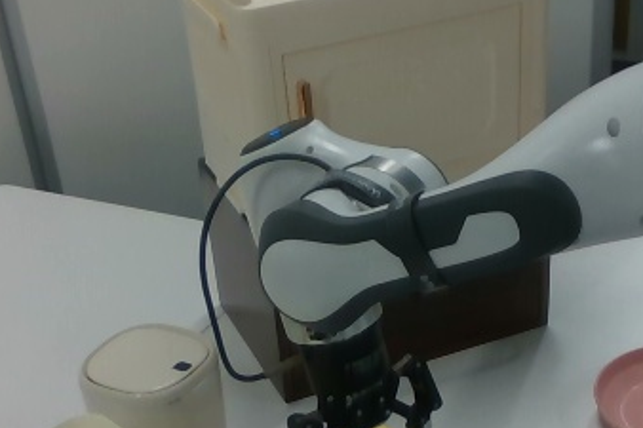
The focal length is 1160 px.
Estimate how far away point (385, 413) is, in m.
1.050
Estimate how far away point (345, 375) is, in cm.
99.4
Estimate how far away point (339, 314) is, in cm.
83.3
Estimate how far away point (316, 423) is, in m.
1.020
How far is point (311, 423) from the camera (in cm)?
101.1
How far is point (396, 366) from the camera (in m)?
1.060
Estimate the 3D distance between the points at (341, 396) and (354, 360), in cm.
3.7
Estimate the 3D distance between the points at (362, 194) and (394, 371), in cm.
24.3
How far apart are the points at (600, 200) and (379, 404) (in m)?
0.368
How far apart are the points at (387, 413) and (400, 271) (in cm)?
28.6
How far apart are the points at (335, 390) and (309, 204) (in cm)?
22.2
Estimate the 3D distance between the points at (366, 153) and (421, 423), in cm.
28.8
